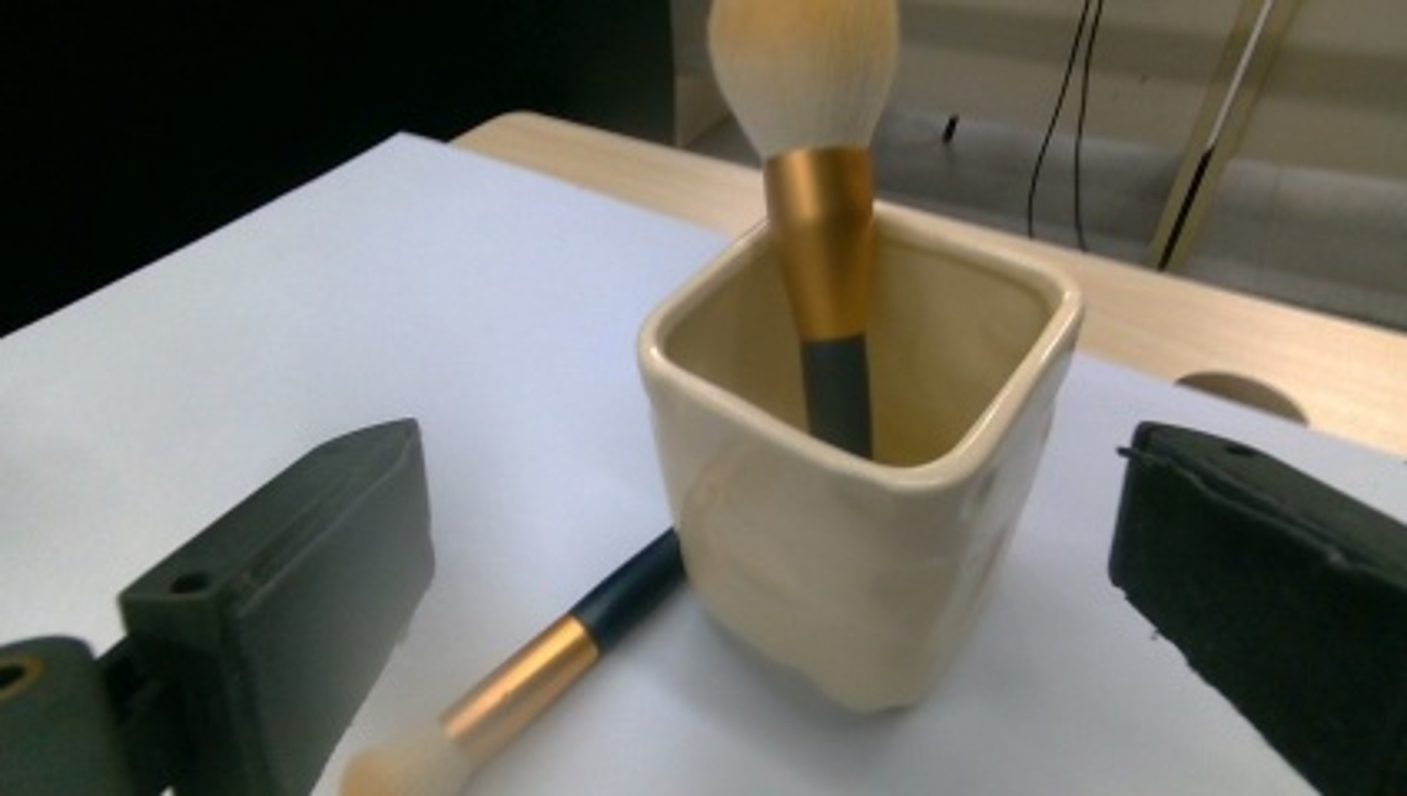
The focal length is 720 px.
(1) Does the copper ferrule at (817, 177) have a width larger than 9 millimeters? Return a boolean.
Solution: True
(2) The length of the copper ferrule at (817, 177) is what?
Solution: Best guess, 4.4 centimeters.
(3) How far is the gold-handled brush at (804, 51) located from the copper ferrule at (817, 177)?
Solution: It's about 2.7 centimeters.
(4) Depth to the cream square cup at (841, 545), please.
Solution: Around 14.5 centimeters.
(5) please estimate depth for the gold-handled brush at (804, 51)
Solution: 15.6 centimeters from the camera.
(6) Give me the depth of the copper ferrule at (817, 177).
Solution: The copper ferrule at (817, 177) sits about 16.7 centimeters away.
